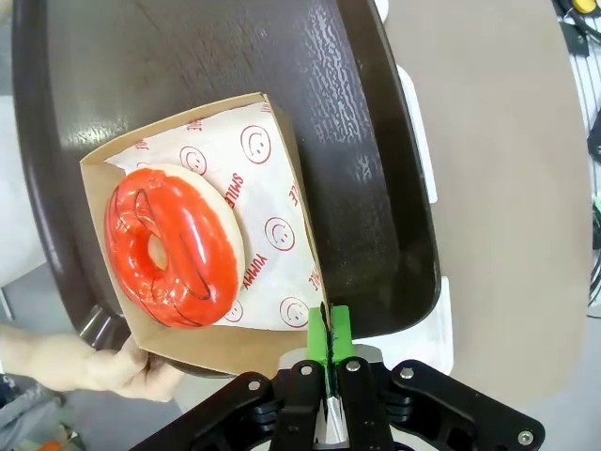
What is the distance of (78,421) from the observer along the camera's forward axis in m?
2.34

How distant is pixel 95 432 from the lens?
7.601 ft

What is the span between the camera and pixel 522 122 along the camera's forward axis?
358mm

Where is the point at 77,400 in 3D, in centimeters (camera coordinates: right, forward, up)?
(-191.1, 222.2, -146.9)

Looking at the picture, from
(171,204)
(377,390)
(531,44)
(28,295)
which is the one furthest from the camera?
(28,295)

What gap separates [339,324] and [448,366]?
1.307ft

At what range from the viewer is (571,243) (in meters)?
0.38

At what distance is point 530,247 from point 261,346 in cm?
40.6

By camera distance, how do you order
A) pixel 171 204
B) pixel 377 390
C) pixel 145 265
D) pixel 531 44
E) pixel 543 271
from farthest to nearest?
pixel 543 271, pixel 531 44, pixel 145 265, pixel 171 204, pixel 377 390

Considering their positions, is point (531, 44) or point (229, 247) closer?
point (229, 247)

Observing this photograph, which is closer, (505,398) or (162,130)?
(162,130)

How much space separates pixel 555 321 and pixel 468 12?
0.47 metres

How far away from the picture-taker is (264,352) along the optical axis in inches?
7.04

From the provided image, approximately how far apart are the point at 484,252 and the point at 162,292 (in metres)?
0.41

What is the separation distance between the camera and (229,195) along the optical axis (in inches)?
6.34

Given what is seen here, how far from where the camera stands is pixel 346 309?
14.4 cm

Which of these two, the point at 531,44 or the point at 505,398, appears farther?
the point at 505,398

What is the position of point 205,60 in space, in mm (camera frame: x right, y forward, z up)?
(-58, 185, 103)

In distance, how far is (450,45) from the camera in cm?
35.0

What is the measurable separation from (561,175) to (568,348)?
30.0 centimetres

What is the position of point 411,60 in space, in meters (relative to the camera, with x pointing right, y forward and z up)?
(0.137, 0.365, 0.206)

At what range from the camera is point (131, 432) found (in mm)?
2144

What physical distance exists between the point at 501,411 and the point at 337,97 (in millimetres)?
160
